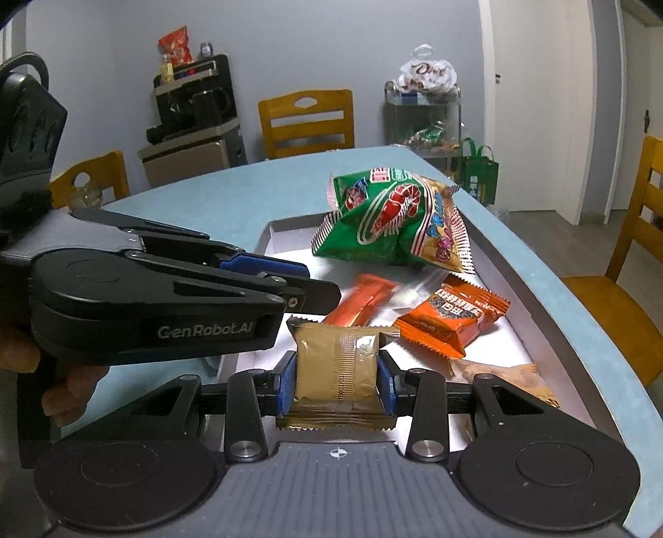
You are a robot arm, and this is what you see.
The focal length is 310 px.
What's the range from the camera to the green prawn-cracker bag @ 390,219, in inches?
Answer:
9.1in
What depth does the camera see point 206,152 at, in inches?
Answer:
43.9in
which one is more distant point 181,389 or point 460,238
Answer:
Point 460,238
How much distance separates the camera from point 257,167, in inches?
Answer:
26.1in
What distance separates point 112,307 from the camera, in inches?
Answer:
2.7in
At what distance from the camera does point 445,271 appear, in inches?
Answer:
10.0in
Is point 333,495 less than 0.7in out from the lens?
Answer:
Nope
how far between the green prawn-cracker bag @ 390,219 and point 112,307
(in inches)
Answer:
7.8in
